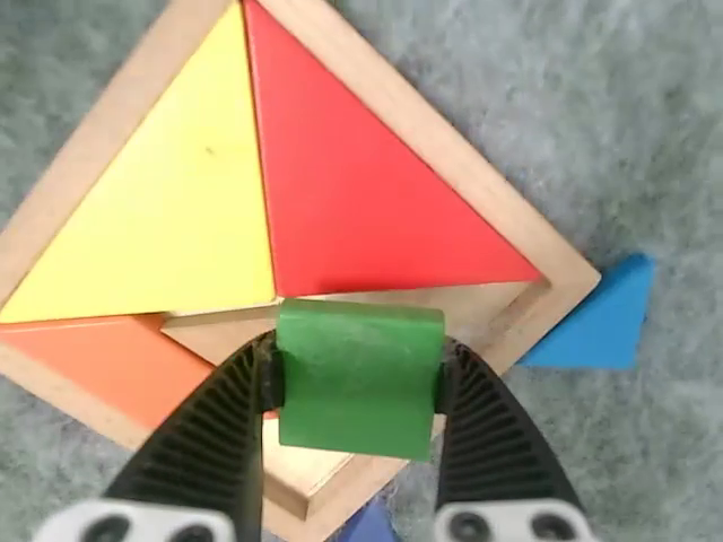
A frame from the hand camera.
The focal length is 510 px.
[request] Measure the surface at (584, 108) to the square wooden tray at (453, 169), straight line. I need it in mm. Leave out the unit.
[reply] 39
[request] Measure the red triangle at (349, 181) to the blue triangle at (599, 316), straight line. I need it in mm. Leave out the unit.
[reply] 77
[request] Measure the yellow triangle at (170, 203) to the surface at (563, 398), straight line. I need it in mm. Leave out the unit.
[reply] 125
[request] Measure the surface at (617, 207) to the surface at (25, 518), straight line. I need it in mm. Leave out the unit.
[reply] 196
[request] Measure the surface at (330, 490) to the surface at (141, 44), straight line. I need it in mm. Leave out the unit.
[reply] 128
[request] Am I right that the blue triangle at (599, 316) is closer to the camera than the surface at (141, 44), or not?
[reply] nope
